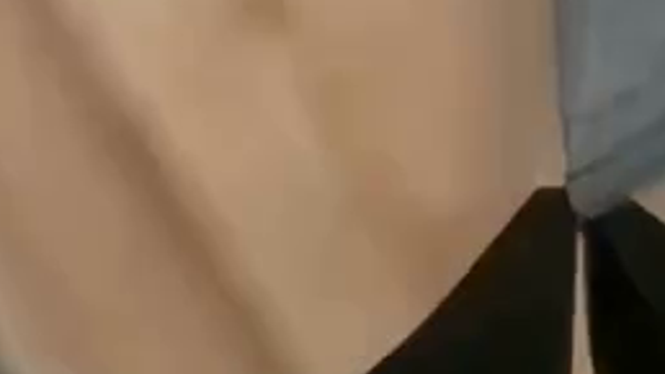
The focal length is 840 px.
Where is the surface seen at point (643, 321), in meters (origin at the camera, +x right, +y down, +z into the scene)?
(0.027, 0.012, 0.072)

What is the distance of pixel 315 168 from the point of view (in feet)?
0.467

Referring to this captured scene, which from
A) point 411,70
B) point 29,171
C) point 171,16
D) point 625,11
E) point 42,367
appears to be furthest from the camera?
point 42,367

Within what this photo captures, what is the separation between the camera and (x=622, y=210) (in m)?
0.095

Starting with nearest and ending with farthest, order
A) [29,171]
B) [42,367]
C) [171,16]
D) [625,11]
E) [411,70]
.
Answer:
[625,11]
[411,70]
[171,16]
[29,171]
[42,367]

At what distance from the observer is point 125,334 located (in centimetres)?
19.0

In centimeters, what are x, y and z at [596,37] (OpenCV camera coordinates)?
(3.5, -1.9, 10.5)

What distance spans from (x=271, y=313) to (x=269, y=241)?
0.014 metres

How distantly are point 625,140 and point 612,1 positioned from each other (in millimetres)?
19

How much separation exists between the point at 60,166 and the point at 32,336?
0.158ft

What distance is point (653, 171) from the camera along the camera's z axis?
0.106 meters

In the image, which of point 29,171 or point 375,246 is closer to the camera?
point 375,246

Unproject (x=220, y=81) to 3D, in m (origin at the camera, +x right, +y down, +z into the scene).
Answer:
(-0.019, -0.018, 0.149)

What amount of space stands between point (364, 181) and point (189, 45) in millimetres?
41

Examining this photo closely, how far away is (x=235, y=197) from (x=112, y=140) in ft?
0.103

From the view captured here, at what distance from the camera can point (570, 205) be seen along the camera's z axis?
0.319 ft

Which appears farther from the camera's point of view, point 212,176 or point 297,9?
point 212,176

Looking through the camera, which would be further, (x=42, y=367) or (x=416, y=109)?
(x=42, y=367)

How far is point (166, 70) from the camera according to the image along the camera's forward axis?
0.514 ft

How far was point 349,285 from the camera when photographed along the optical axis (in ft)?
0.480

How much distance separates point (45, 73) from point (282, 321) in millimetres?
69

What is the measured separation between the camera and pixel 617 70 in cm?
10.5

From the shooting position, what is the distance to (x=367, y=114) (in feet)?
0.433
